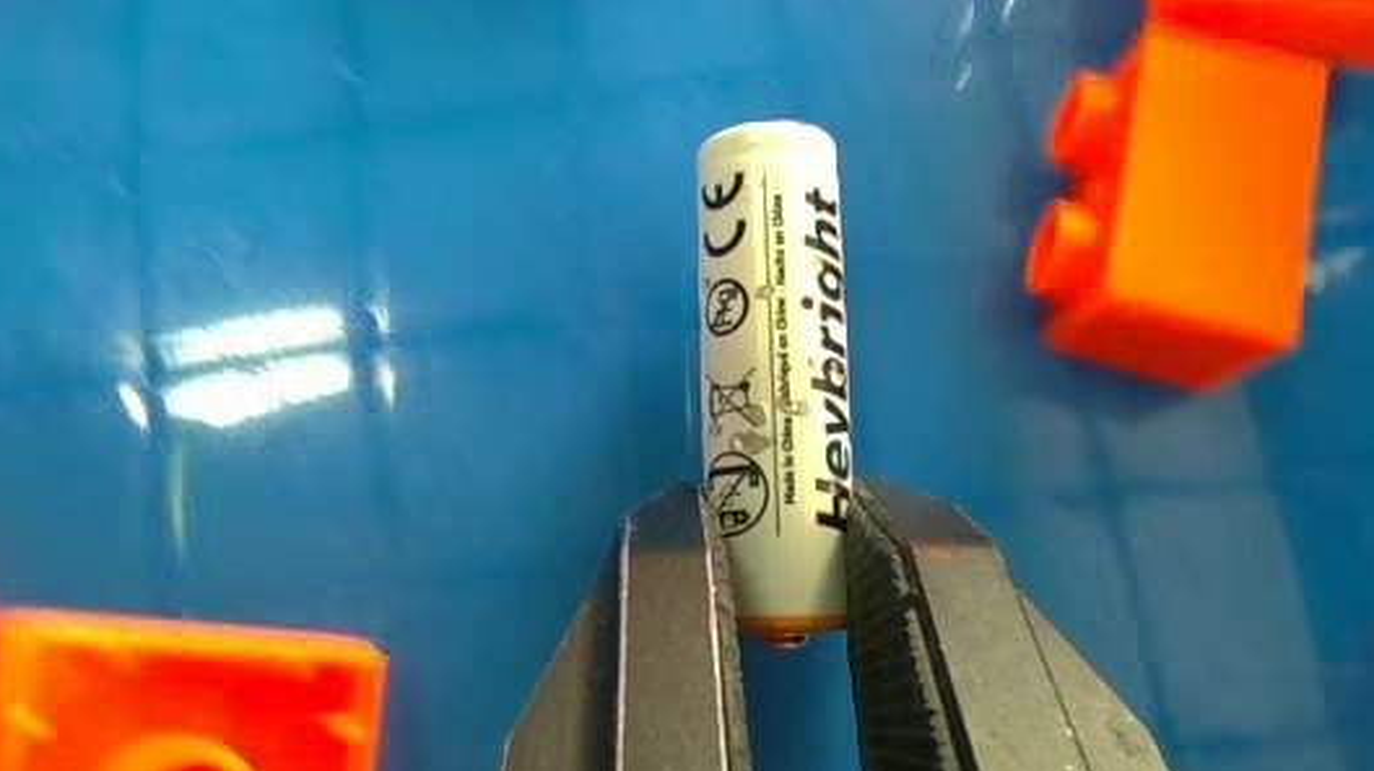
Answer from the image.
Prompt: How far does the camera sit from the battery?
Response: 0.097 m

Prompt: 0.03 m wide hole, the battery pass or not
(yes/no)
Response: yes

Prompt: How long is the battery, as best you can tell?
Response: 0.049 m

